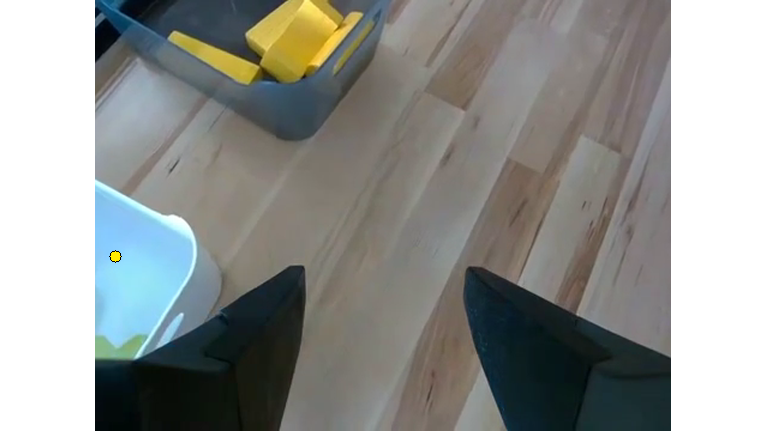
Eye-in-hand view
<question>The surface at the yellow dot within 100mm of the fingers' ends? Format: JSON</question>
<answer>{"result": false}</answer>
